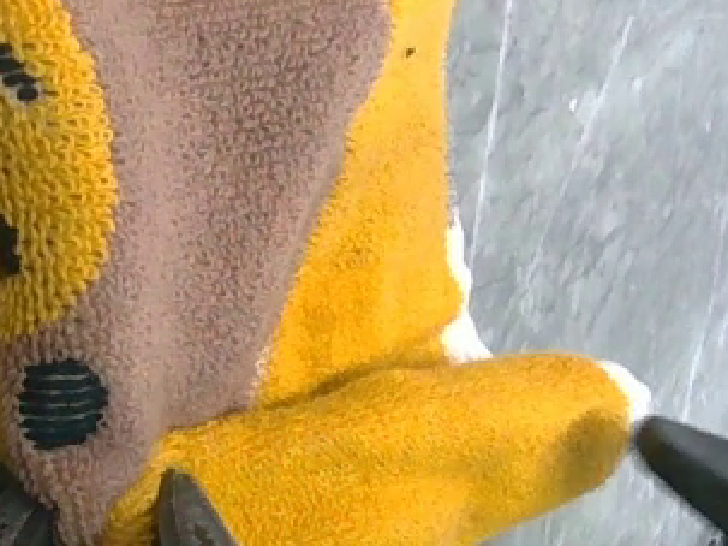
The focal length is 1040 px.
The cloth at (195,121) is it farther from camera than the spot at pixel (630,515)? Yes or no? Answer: No.
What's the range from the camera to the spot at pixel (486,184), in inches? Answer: Roughly 10.3 in from the viewpoint.
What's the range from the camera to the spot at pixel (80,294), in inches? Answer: Its depth is about 4.6 in.
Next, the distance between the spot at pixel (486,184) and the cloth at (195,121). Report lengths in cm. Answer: Looks like 13.7 cm.
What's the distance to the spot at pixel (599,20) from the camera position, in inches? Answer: Around 12.2 in.
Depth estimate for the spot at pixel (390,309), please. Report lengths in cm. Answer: Around 18.4 cm.
